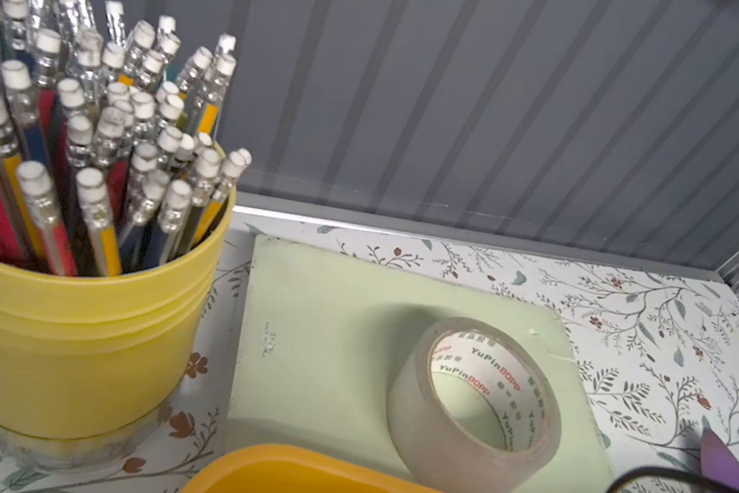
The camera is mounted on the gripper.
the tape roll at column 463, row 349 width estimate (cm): 10.4
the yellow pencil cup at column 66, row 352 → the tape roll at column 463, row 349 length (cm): 23.1
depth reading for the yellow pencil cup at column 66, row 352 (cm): 19.1
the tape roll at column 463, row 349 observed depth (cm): 34.1
